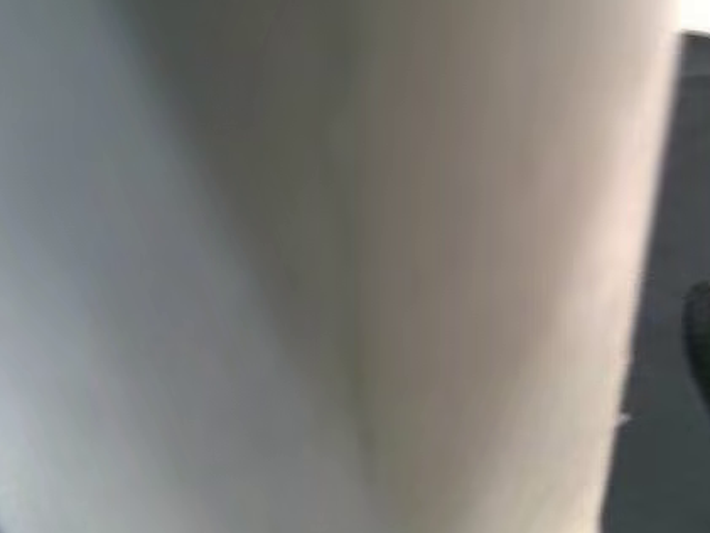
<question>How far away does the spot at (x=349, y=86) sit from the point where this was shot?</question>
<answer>approximately 4.9 centimetres</answer>
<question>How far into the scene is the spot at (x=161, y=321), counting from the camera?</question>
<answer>approximately 5.1 centimetres</answer>
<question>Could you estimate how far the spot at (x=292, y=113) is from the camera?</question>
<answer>approximately 4.9 centimetres</answer>
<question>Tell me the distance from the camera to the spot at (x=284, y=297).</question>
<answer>approximately 5.0 centimetres</answer>
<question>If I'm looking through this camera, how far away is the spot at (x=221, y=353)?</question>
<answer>approximately 5.1 centimetres</answer>
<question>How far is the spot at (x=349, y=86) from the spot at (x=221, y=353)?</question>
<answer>approximately 2.1 centimetres</answer>
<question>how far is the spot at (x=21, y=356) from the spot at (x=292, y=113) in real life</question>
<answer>approximately 2.7 centimetres</answer>
